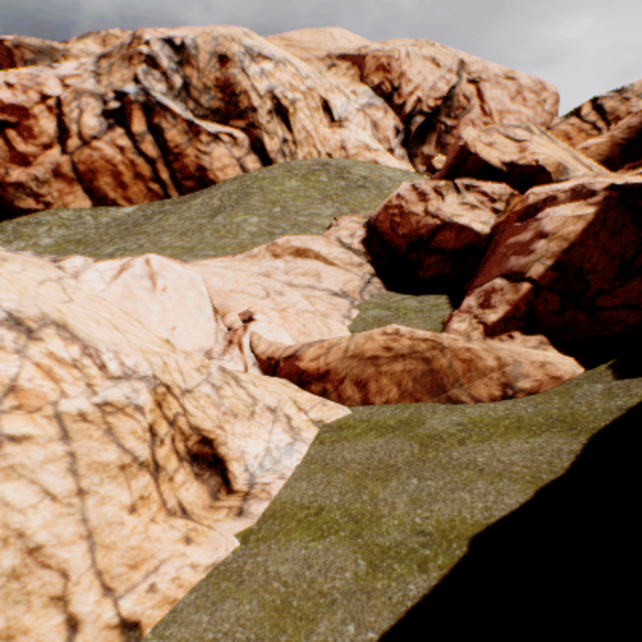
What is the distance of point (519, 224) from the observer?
18.2 meters

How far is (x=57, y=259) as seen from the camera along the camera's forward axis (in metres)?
14.5

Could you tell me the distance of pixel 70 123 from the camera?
43279 millimetres

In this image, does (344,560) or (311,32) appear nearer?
(344,560)

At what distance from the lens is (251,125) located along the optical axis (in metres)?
46.3

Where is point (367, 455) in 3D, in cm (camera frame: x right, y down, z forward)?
(93, 269, 936)

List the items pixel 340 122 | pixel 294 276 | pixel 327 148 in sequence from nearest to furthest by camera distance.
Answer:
pixel 294 276 < pixel 327 148 < pixel 340 122

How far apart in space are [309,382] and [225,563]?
570 centimetres

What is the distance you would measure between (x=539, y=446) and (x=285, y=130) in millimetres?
46629

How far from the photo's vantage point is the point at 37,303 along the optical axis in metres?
7.51

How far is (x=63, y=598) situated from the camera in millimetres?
6003

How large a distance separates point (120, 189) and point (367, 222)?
91.1 feet

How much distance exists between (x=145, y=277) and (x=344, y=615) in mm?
10634

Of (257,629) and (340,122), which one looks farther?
(340,122)

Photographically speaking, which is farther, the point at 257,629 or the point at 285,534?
the point at 285,534

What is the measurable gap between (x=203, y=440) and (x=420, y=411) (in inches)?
185

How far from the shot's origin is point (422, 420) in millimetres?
10138

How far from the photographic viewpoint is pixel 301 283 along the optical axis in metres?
20.5

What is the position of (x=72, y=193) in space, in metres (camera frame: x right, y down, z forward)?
(-20.68, -10.34, 42.85)

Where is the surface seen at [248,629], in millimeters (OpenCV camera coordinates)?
(-933, 4011, 5972)

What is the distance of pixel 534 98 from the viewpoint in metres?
66.8

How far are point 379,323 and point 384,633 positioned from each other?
1282 centimetres

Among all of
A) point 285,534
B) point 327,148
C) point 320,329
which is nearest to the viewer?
point 285,534
